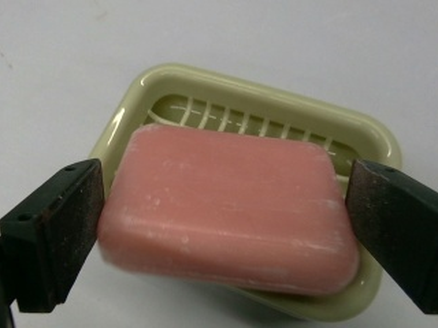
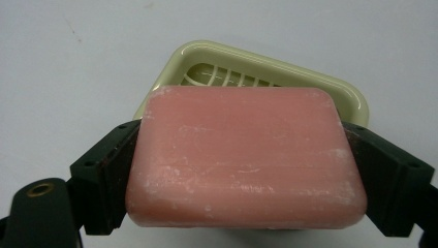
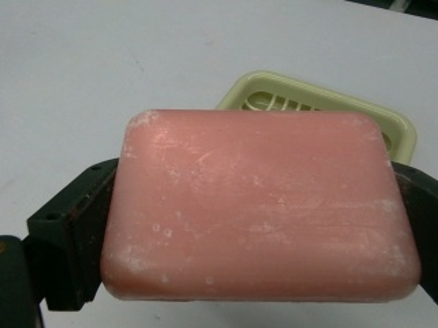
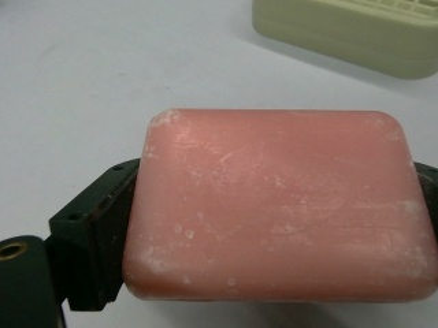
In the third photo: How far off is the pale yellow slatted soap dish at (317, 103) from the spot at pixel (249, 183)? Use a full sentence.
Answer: The segment joining the spot at pixel (249, 183) and the pale yellow slatted soap dish at (317, 103) has a length of 15.2 cm.
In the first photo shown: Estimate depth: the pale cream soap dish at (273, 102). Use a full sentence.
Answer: The distance from the camera to the pale cream soap dish at (273, 102) comes out to 13.4 cm.
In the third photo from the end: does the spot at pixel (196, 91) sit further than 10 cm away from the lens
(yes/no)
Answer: No
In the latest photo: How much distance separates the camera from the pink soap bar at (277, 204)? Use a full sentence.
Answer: In camera coordinates, the pink soap bar at (277, 204) has a depth of 7.0 cm.
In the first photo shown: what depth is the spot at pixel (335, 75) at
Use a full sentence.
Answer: Measured from the camera, the spot at pixel (335, 75) is 17.6 cm away.
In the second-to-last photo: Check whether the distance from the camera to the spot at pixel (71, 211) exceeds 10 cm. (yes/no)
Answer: No
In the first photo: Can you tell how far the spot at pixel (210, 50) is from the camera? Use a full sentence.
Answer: From the lens, the spot at pixel (210, 50) is about 18.7 cm away.
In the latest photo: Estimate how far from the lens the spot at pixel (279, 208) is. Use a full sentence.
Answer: Along the camera's viewing axis, the spot at pixel (279, 208) is 7.0 cm out.
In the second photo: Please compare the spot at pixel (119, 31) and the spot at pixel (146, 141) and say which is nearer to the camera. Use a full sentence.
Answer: Comparing the spot at pixel (119, 31) with the spot at pixel (146, 141), the nearer to the camera is the spot at pixel (146, 141).
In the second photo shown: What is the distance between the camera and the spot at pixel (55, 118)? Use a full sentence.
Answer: The distance from the camera to the spot at pixel (55, 118) comes out to 17.0 cm.
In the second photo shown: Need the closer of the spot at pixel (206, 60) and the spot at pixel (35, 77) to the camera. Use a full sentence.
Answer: Between the spot at pixel (206, 60) and the spot at pixel (35, 77), the one more in the foreground is the spot at pixel (206, 60).
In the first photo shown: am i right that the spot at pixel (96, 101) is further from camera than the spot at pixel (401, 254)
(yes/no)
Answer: Yes
